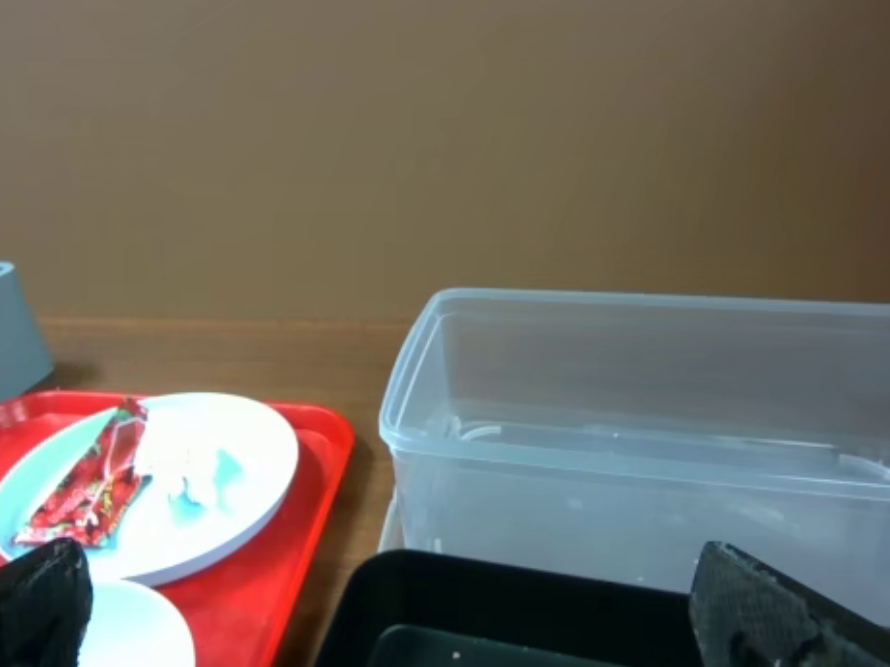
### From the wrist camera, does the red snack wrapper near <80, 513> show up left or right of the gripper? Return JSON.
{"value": "left"}

